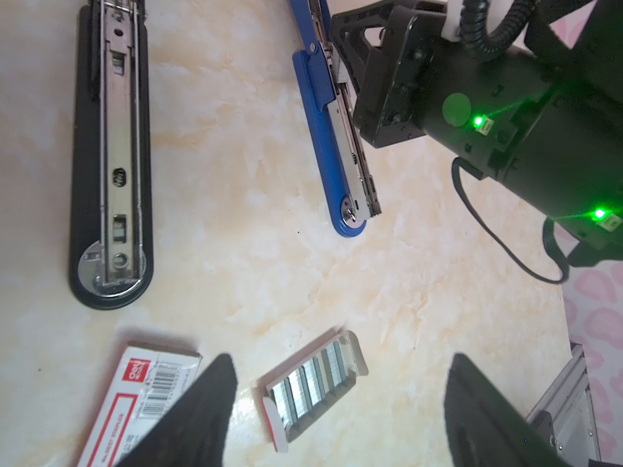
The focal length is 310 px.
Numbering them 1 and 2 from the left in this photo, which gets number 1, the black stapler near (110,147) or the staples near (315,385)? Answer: the black stapler
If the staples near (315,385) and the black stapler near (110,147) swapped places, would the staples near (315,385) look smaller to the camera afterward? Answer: no
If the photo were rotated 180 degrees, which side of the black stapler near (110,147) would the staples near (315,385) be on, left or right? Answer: left
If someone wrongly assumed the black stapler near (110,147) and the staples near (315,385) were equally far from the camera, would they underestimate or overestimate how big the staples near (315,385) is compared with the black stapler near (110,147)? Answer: underestimate
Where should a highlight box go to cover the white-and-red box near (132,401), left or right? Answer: left
